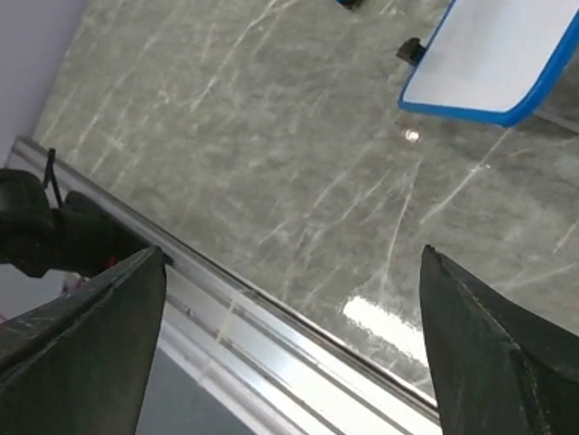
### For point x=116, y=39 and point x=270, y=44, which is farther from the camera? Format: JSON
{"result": "point x=116, y=39"}

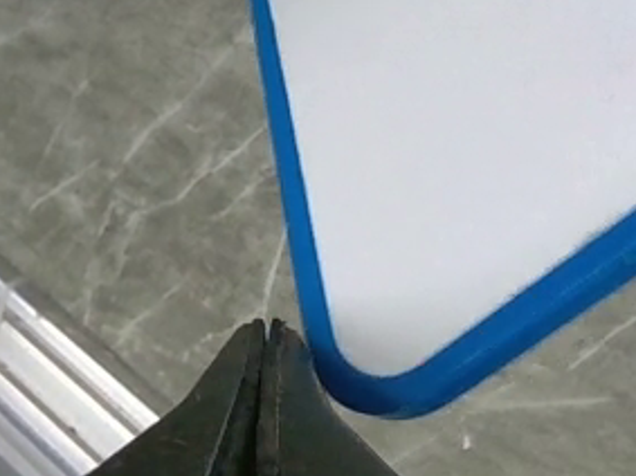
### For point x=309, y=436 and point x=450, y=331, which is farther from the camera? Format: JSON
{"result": "point x=450, y=331"}

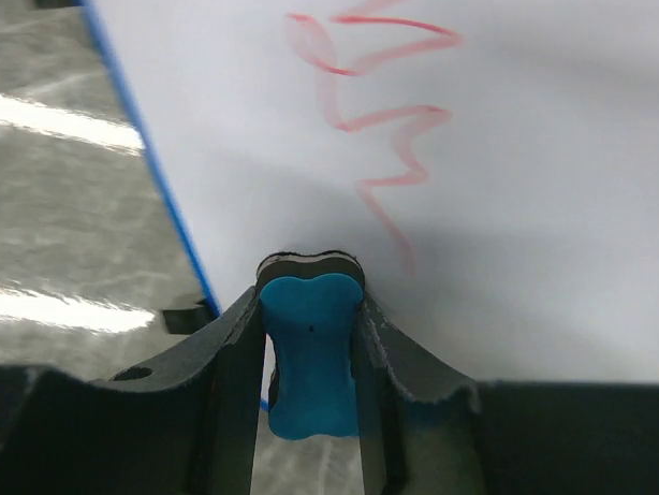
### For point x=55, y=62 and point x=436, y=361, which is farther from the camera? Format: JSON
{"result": "point x=55, y=62"}

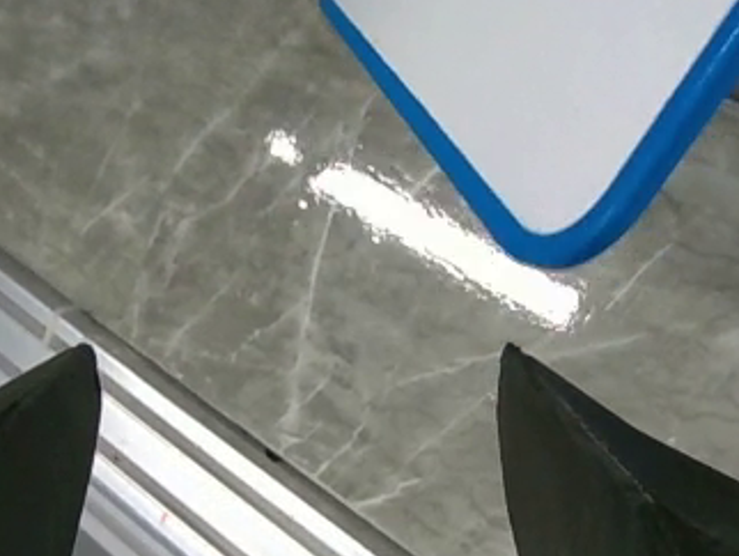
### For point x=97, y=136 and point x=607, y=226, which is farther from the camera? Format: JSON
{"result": "point x=97, y=136"}

